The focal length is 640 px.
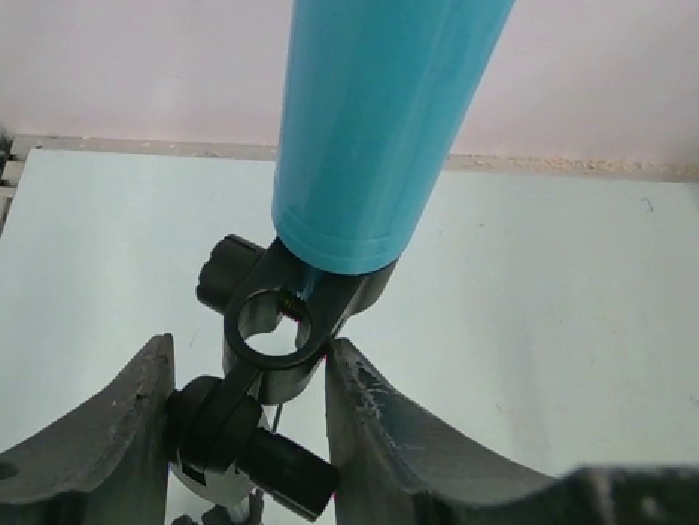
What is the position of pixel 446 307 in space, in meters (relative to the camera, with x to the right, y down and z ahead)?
(0.071, 0.034, 0.496)

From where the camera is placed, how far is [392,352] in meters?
0.47

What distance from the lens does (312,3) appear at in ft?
0.30

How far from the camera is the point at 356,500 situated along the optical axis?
11.0cm

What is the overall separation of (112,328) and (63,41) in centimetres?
22.4

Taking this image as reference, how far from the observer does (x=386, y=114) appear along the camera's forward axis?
10.2cm

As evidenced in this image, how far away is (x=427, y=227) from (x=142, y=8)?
0.28m

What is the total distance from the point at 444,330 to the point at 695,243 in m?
0.23

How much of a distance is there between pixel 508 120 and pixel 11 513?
55.2cm

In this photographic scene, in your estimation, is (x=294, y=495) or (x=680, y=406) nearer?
(x=294, y=495)

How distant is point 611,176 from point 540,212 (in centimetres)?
8.2

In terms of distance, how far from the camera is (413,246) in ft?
1.71

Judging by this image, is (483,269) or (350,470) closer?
(350,470)

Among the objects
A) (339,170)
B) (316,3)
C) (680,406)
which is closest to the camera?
(316,3)

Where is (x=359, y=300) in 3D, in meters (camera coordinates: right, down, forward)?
(0.002, 0.008, 0.143)

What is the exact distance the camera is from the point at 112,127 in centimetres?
54.8

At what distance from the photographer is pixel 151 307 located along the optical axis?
46.5cm

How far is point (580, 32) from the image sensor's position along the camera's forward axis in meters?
0.48

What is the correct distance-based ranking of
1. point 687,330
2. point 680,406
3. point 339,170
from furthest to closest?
point 687,330 > point 680,406 > point 339,170

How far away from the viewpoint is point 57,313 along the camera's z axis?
17.82 inches

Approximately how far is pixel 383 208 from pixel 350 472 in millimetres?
49

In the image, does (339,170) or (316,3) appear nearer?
(316,3)

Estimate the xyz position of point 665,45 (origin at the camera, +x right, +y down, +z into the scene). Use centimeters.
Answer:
(22.6, -15.7, 49.8)
